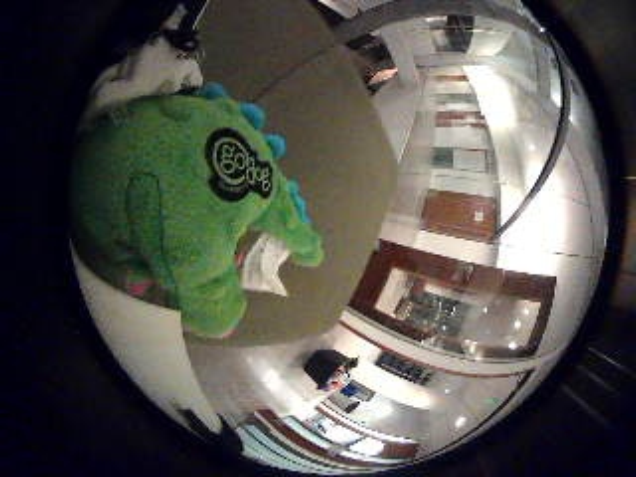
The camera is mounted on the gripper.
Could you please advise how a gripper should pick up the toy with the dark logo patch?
Please close the gripper gently around the middle of its body, since it looks soft and could be squashed or slip.
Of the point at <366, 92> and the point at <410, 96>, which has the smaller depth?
the point at <366, 92>
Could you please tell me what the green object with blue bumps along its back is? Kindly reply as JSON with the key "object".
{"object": "stuffed toy"}
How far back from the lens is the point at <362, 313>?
approx. 1213 mm
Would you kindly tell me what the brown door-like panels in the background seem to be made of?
They seem to be made of wood.
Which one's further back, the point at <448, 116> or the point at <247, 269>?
the point at <448, 116>
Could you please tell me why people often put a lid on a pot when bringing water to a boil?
A lid keeps the heat and steam in, so the water boils sooner and less energy is used.
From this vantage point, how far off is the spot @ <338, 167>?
approx. 335 mm
